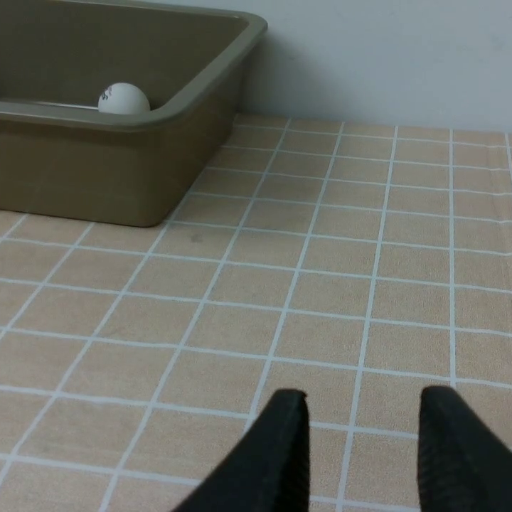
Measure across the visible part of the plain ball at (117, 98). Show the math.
Physical size ≈ 3.6 cm
Edges: (99, 98), (146, 98)
Apparent size = 146 - 99 = 47 px
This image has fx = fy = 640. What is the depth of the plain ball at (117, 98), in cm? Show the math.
Depth = focal length * physical size / apparent size = 640 * 3.6 / 47 = 49.0 cm
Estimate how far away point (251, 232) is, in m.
0.433
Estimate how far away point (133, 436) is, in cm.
29.2
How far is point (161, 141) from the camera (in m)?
0.381
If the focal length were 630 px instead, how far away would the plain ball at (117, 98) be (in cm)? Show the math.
Depth = focal length * physical size / apparent size = 630 * 3.6 / 47 = 48.3 cm
